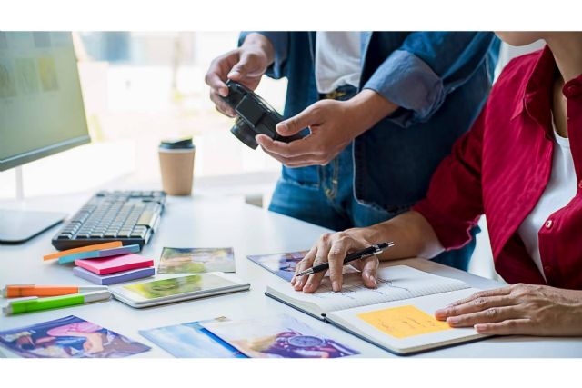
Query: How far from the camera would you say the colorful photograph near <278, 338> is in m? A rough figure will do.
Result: 1.2 m.
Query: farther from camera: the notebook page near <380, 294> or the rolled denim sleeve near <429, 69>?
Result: The rolled denim sleeve.
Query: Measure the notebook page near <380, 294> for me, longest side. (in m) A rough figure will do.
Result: 0.2 m.
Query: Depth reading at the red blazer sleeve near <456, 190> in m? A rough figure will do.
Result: 1.6 m.
